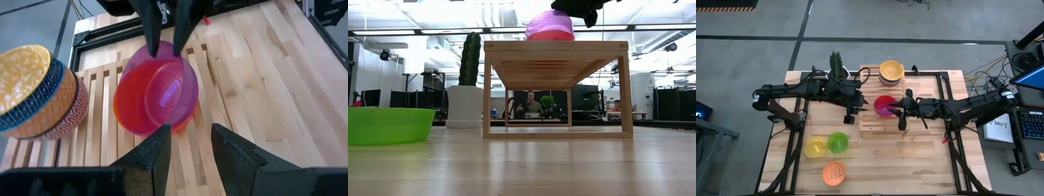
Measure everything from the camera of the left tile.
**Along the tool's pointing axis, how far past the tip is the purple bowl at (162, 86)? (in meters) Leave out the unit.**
0.161

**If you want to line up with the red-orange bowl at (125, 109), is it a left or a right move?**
left

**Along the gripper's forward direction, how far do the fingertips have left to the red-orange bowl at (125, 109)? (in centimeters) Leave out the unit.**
13.0

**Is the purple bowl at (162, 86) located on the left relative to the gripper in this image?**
yes

